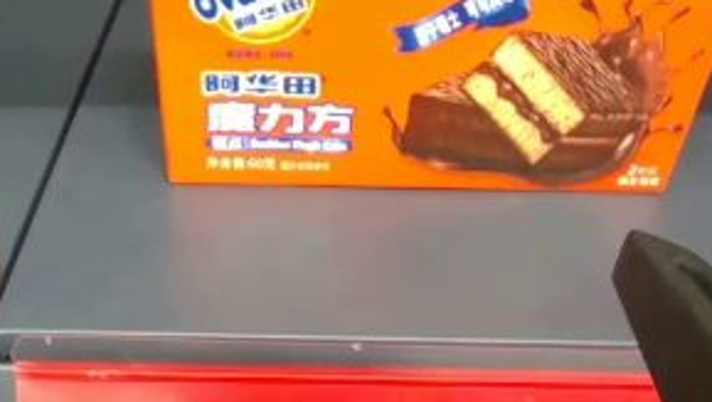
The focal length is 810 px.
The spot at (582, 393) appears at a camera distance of 23.4 centimetres.
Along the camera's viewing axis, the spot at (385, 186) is 29.6 centimetres out.
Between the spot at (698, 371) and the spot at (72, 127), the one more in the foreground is the spot at (698, 371).
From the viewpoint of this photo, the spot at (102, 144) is 31.4 centimetres away.
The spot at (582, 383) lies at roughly 23.3 centimetres from the camera.
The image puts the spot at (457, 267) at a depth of 26.2 centimetres.
